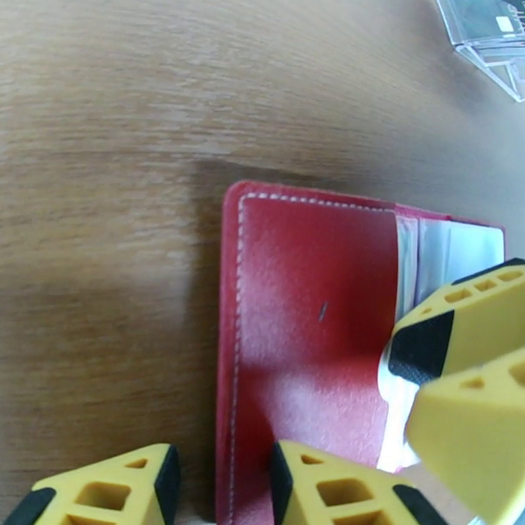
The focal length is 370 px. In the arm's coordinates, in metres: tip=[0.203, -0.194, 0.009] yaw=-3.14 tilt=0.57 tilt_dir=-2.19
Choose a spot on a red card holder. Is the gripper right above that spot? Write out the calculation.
Red card holder: pixel (308, 256)
Where the gripper would land: (235, 449)
Offset right in the image ≈ 0.018 m
Offset up in the image ≈ 0.052 m
Image right, in the arm's axes = (cos(yaw), sin(yaw)) = (cos(-3.14), sin(-3.14)) = (-1.000, -0.002)
Image up, in the arm's axes = (-sin(yaw), cos(yaw)) = (0.002, -1.000)
Move = offset right * image right + offset up * image up = 0.018 * (-1.000, -0.002) + 0.052 * (0.002, -1.000) = (-0.018, -0.052) m
New position = tip + move = (0.203, -0.194) + (-0.018, -0.052) = (0.185, -0.246) m
Distance to move = sqrt((-0.018)^2 + (-0.052)^2) = 0.055 m
Lined up (within 0.02 m)? 0.055 >= 0.02, so no
